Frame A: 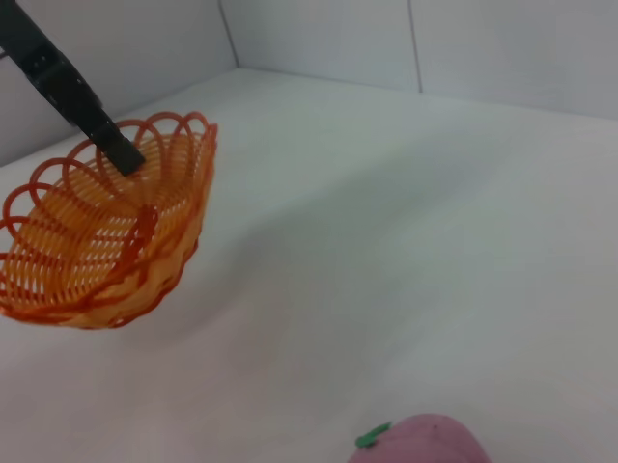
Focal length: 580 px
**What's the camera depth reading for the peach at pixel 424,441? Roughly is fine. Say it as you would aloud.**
One hundred ninety-seven millimetres

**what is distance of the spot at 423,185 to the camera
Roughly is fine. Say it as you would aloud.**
Four hundred fifty-four millimetres

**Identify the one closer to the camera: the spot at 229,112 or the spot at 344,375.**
The spot at 344,375

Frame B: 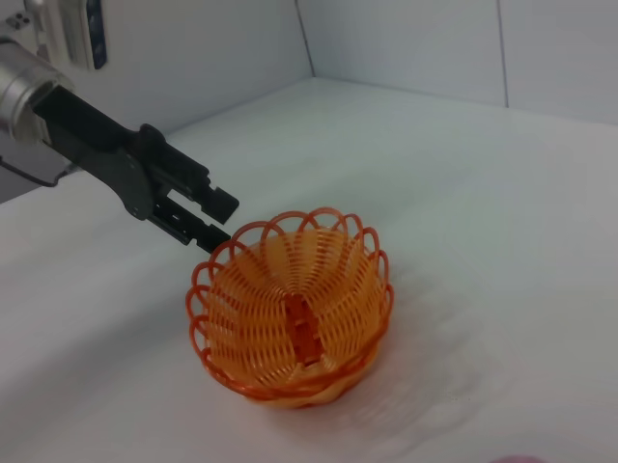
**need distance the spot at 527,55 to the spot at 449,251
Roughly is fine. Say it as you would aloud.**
Two hundred fifty-six millimetres

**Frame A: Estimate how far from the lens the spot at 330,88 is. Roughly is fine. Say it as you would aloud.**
Seven hundred twenty-three millimetres

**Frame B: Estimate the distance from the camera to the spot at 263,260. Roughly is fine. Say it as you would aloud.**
Four hundred eighteen millimetres

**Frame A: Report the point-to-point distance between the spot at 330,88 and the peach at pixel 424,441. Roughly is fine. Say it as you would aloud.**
Five hundred eighty-two millimetres

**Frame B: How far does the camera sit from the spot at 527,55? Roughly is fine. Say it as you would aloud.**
Five hundred fifty-two millimetres

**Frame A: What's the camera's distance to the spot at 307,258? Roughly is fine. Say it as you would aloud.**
Four hundred seven millimetres

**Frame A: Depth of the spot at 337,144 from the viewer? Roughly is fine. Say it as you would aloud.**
Five hundred sixty-seven millimetres

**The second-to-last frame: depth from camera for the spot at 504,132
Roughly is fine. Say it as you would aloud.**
Four hundred ninety-eight millimetres

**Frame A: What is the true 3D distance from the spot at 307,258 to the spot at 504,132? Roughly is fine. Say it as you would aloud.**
Two hundred fifteen millimetres

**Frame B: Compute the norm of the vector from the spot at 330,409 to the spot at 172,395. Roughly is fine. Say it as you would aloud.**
One hundred one millimetres

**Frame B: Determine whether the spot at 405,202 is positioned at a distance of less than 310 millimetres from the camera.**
No

